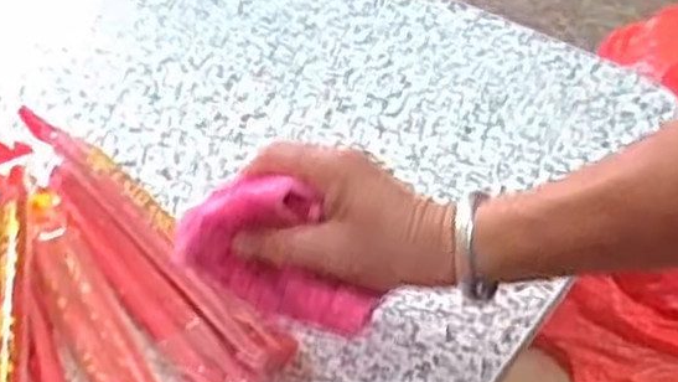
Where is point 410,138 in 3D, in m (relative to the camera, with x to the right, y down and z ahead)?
(0.056, -0.041, 0.740)

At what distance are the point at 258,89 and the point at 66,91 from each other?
162 mm

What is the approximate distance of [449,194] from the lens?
2.306ft

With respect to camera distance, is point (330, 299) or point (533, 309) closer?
point (330, 299)

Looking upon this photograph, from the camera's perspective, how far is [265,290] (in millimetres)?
533

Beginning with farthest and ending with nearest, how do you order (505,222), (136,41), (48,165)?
(136,41)
(48,165)
(505,222)

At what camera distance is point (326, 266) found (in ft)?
1.725

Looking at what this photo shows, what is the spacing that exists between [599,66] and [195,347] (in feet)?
1.345

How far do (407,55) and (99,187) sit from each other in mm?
283

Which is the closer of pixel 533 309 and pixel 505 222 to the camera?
pixel 505 222

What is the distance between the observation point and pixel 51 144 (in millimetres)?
713

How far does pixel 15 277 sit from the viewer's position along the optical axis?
0.613 meters

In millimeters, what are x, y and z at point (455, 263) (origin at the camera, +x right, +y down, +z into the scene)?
(63, 39, 516)

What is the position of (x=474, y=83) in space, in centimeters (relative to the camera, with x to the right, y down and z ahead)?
(11.1, -8.8, 78.1)

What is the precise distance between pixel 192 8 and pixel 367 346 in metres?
0.387

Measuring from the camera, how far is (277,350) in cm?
58.7

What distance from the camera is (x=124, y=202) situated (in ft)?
2.208

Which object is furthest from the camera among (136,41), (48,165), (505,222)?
(136,41)

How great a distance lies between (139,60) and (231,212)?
34.7 centimetres

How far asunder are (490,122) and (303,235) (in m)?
0.280

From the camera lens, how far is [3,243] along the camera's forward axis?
63.2 cm

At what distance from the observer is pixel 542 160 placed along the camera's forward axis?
0.722m

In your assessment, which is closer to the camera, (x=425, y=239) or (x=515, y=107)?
(x=425, y=239)
